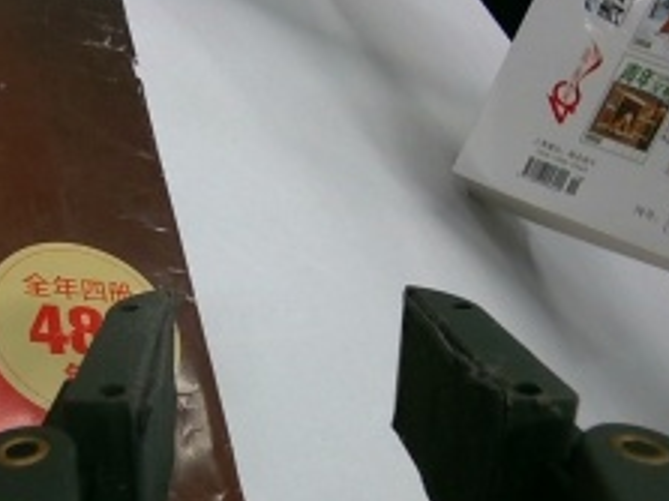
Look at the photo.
is pixel (286, 421) behind pixel (64, 463) depth-wise
Answer yes or no.
Yes.

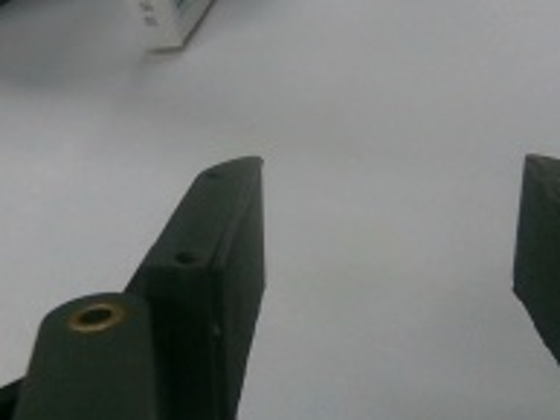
is pixel (448, 192) behind pixel (94, 70) depth-wise
Answer yes or no.
No.

